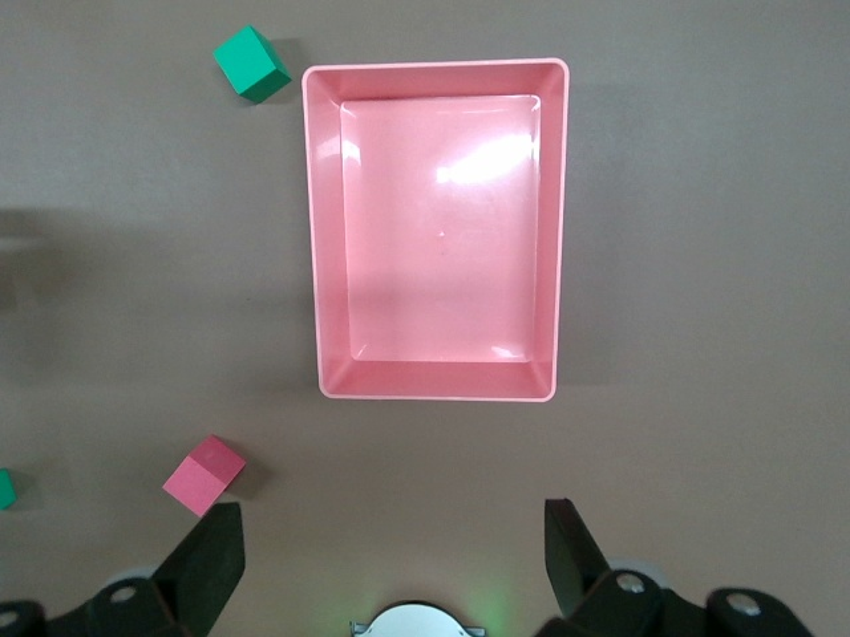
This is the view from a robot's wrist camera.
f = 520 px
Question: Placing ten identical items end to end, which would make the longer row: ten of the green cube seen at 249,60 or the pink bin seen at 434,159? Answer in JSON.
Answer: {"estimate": "the pink bin"}

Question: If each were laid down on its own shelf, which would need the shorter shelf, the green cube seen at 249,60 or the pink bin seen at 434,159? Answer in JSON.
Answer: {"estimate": "the green cube"}

